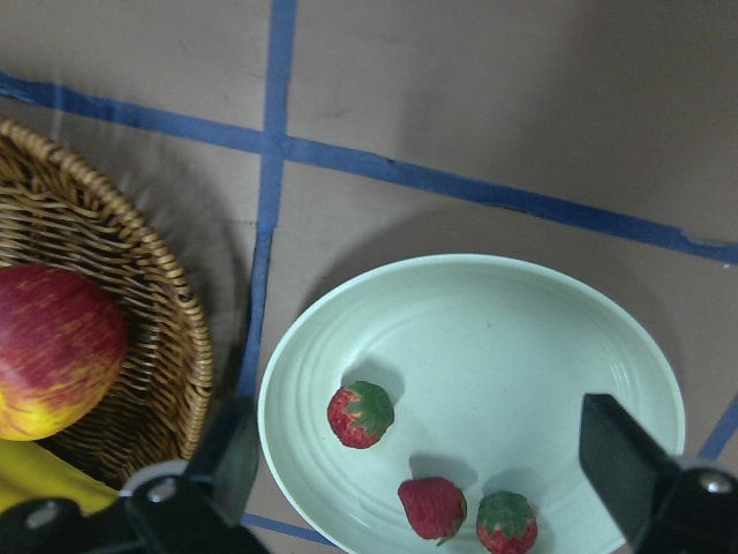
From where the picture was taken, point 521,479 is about 281 mm away.
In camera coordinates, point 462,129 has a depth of 215 mm.
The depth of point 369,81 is 211 mm.
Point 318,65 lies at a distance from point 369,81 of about 21 mm.
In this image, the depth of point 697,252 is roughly 224 mm.
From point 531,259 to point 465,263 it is 39 mm.
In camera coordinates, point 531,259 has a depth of 235 mm.
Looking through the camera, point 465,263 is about 212 mm away.
